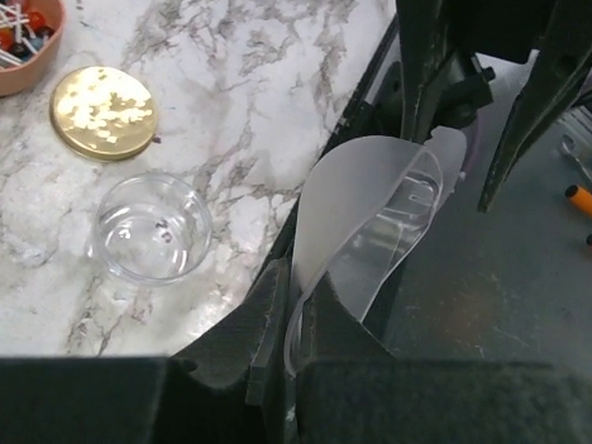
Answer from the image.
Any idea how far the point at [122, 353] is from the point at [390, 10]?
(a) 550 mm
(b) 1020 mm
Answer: a
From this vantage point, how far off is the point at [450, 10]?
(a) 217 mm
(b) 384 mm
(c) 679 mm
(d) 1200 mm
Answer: a
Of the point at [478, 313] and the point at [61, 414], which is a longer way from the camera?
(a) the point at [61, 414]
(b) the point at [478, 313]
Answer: b
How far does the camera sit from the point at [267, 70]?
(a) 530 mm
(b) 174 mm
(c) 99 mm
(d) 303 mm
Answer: a
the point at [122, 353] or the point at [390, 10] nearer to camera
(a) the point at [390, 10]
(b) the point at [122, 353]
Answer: b
